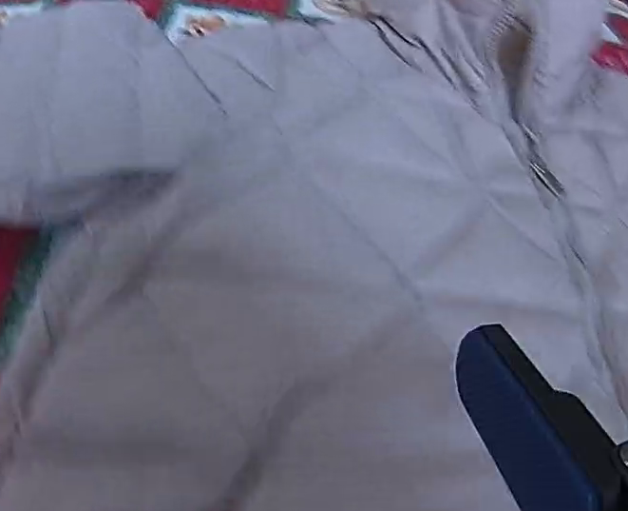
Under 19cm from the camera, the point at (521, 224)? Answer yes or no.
no
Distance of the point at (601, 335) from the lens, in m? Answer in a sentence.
From the lens, the point at (601, 335) is about 0.25m away.
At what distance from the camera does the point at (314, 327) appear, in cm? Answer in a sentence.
The camera is separated from the point at (314, 327) by 22cm.
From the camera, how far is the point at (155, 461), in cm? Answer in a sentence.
From where the picture was taken, the point at (155, 461) is about 17cm away.
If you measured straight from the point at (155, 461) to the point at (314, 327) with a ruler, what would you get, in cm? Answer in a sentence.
From the point at (155, 461) to the point at (314, 327) it is 8cm.
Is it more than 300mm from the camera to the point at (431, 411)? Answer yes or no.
no
